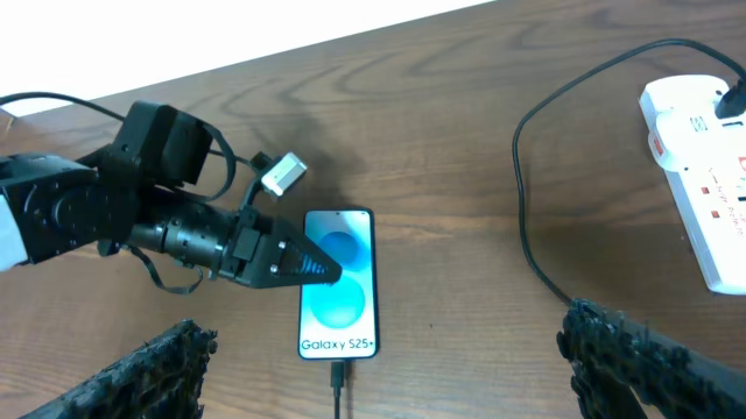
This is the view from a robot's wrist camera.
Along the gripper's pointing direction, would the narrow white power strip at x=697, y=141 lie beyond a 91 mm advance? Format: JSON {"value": true}
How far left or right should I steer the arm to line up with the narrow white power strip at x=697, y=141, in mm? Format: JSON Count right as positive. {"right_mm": 261}
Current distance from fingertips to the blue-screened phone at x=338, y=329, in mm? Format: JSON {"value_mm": 291}
